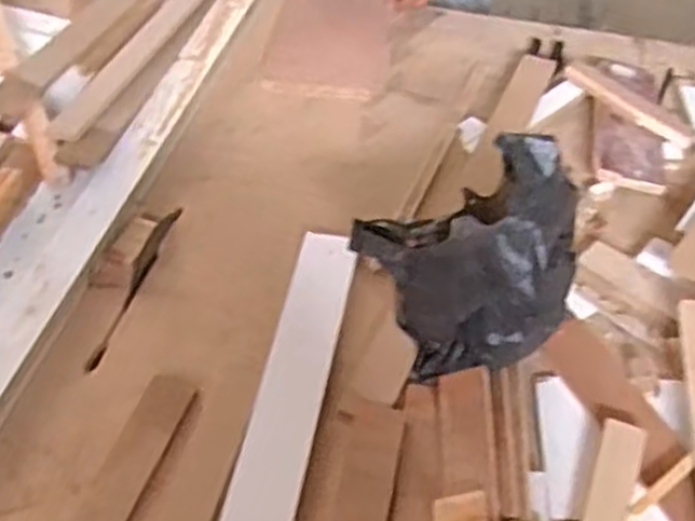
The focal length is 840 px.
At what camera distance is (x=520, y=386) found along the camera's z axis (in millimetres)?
837

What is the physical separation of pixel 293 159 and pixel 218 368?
1.110 feet

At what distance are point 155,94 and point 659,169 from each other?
66.0 cm

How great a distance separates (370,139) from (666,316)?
17.43 inches

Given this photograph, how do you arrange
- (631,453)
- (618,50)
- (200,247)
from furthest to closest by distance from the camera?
(618,50) > (200,247) > (631,453)

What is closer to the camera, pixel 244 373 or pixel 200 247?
pixel 244 373

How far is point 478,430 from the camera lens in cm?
80.3

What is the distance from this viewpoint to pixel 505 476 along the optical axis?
30.08 inches

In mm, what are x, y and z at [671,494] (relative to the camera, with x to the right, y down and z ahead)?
(295, 213, 762)

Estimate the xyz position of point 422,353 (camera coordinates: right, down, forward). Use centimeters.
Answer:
(7.7, 9.5, 85.9)

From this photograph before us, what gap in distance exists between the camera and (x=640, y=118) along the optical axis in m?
1.081

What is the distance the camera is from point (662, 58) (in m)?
1.204

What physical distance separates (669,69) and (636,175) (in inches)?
10.76

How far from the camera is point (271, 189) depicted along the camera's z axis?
1.070 meters

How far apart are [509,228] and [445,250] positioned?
62 millimetres

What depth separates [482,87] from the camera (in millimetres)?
1164

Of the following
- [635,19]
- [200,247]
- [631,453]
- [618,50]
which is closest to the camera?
[631,453]

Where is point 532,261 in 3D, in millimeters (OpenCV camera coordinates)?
(169, 1, 765)

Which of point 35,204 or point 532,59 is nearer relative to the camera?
point 35,204

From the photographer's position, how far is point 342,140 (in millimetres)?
1119

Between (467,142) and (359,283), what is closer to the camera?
(359,283)

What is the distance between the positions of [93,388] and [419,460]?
1.124 ft

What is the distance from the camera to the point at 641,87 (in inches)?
44.24
